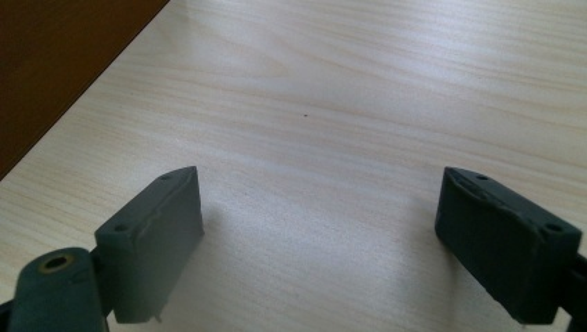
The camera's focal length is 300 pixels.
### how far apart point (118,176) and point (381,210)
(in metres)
about 0.102 m

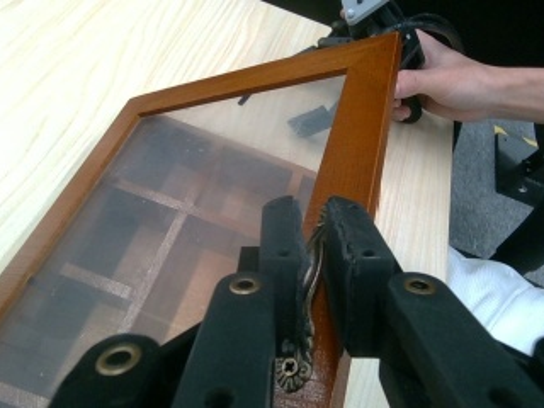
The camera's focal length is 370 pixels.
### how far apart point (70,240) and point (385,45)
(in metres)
about 0.219 m

